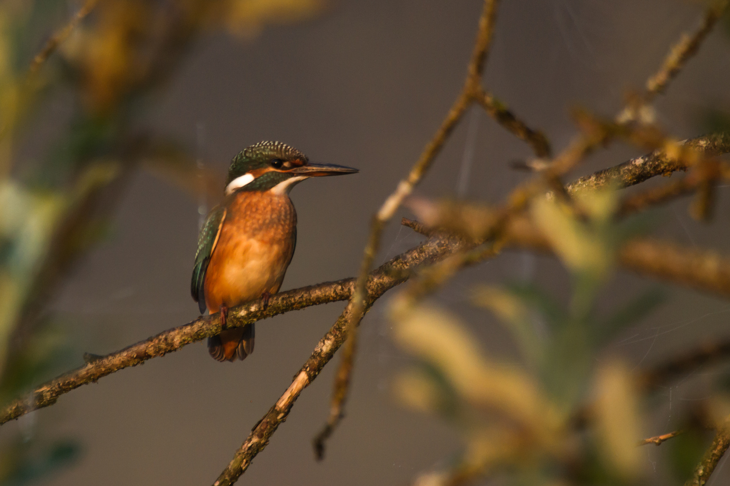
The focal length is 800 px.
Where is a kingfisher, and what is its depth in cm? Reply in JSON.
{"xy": [251, 237], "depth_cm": 43.4}
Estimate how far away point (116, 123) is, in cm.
17.3
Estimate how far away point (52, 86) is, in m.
0.177
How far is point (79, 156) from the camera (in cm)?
17.3
